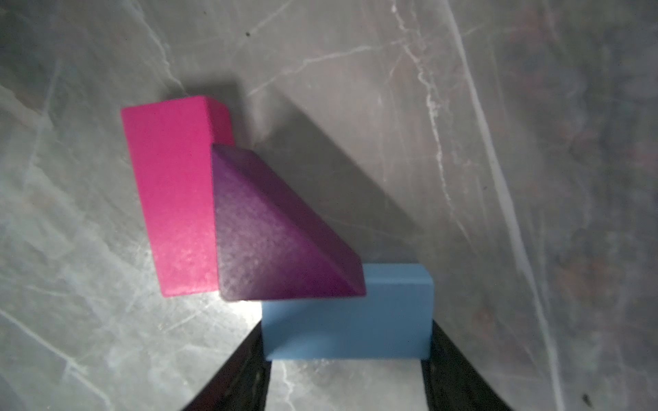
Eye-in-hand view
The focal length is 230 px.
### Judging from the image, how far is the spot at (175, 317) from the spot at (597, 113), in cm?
roughly 18 centimeters

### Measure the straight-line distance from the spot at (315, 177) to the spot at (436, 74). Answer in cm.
Somewhere around 6 centimeters.

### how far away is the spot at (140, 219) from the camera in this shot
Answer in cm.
Approximately 9 centimeters.

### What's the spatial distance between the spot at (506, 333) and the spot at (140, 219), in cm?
It's about 15 centimeters.

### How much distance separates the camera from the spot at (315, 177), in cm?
9 centimeters, roughly.

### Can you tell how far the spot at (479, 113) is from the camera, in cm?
Somewhere near 9 centimeters.

